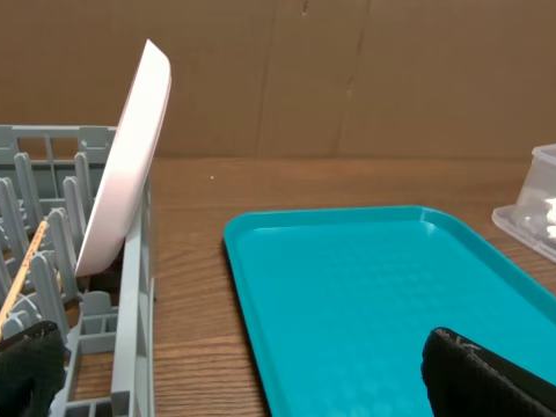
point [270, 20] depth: 0.53 meters.
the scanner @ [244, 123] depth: Not visible.
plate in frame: Yes.
